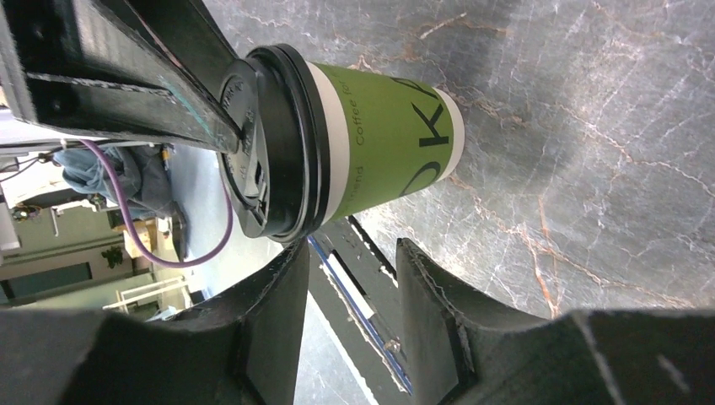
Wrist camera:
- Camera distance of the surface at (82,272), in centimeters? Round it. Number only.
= 508
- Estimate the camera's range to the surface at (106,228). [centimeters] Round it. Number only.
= 530
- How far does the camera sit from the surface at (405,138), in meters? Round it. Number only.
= 0.17
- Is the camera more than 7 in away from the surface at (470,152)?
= Yes.
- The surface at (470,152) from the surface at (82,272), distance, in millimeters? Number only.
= 6324
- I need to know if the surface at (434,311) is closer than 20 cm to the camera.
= Yes.
